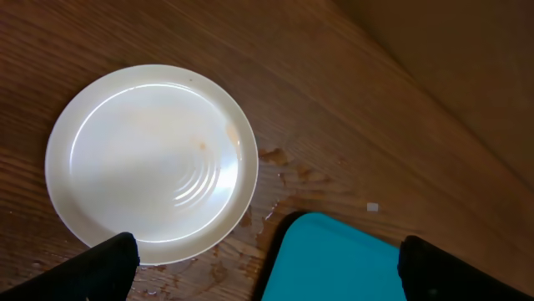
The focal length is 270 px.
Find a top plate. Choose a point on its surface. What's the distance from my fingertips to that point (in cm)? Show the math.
Where the fingertips would meet: pixel (265, 247), depth ≈ 9.5 cm
Top plate: pixel (150, 163), depth ≈ 26.8 cm
Ahead = object depth - fingertip depth = 26.8 - 9.5 = 17.3 cm
Right of the fingertips ≈ -11.6 cm
Down from the fingertips ≈ -2.2 cm
Straight-line distance = √(ahead² + right² + down²) = √(17.3² + (-11.6)² + (-2.2)²) = 20.9 cm
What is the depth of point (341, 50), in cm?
41.6
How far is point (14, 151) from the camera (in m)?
0.223
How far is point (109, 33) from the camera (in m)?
0.263
